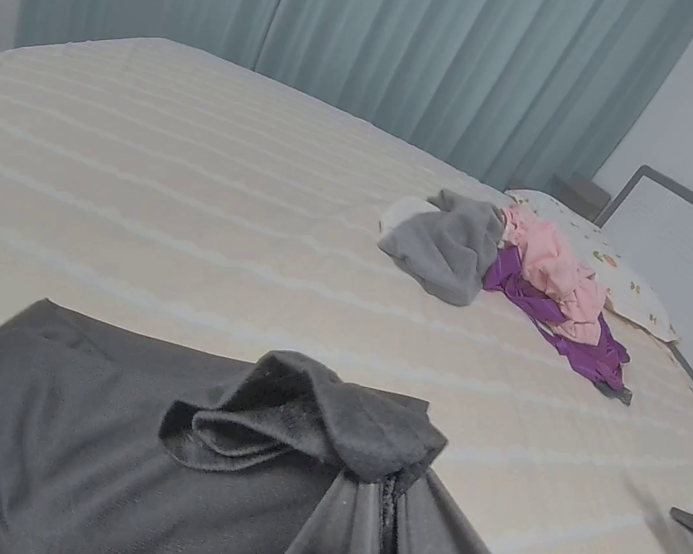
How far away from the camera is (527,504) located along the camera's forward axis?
22.3cm

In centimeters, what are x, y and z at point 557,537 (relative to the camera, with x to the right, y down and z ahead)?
(17.1, 22.0, 20.2)

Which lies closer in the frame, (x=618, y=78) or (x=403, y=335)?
(x=403, y=335)

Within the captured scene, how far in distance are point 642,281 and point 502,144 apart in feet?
3.09

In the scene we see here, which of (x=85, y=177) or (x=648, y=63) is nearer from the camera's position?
(x=85, y=177)

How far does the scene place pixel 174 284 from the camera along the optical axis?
10.64 inches

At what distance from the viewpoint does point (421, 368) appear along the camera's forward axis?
12.16 inches

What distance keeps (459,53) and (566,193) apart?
2.722 feet

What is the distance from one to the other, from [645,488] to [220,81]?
1214 mm

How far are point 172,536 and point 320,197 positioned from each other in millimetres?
450

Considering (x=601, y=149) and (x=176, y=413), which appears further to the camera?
(x=601, y=149)

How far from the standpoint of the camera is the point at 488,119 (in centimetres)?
138.5

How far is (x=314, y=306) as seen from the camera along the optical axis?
0.32 m

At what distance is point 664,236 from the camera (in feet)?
2.88

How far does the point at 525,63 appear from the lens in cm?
121.4

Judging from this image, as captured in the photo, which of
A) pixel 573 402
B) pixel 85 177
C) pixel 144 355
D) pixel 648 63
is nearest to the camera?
pixel 144 355

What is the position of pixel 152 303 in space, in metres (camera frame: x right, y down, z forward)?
(-0.151, 0.019, 0.248)

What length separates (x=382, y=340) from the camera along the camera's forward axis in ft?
1.05

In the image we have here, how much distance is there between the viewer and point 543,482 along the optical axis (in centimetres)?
24.6

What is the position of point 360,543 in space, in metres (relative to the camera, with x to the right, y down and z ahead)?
(0.001, 0.050, 0.053)

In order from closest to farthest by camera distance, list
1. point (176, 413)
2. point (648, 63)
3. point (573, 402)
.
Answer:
point (176, 413)
point (573, 402)
point (648, 63)

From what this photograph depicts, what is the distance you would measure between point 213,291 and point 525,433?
12.79 inches

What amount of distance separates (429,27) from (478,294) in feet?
4.29
